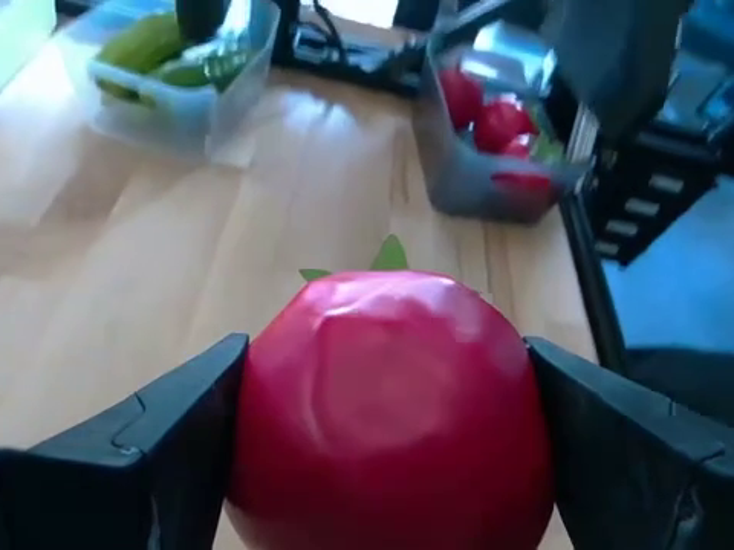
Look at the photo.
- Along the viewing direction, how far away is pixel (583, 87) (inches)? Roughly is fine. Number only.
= 5
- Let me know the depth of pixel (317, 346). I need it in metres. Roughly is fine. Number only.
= 0.08
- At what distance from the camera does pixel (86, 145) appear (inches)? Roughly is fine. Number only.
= 17
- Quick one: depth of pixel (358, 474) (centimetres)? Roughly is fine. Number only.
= 7
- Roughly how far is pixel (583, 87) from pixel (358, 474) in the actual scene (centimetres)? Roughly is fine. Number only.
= 12
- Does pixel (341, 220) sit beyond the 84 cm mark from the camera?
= no
